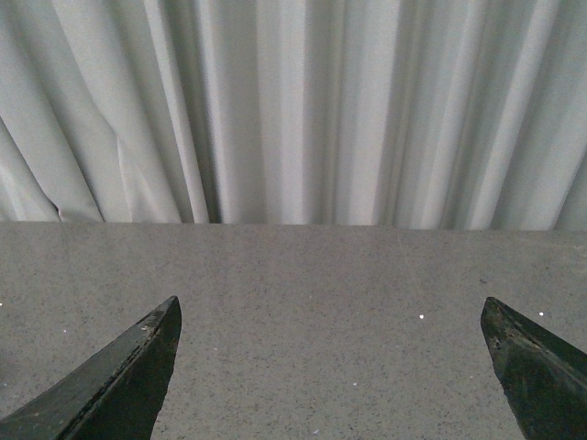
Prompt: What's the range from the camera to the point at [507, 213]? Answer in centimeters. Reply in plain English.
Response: Seen from the camera, the point at [507, 213] lies at a depth of 70.2 cm.

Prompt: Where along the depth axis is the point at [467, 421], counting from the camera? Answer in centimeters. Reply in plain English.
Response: In camera coordinates, the point at [467, 421] has a depth of 36.0 cm.

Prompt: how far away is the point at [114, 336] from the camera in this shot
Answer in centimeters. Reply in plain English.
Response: Looking through the camera, the point at [114, 336] is about 45.7 cm away.

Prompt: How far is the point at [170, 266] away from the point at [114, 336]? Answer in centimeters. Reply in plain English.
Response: The Euclidean distance from the point at [170, 266] to the point at [114, 336] measures 15.0 cm.

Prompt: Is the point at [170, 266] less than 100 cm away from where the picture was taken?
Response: Yep

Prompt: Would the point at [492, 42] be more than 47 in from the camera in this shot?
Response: Nope

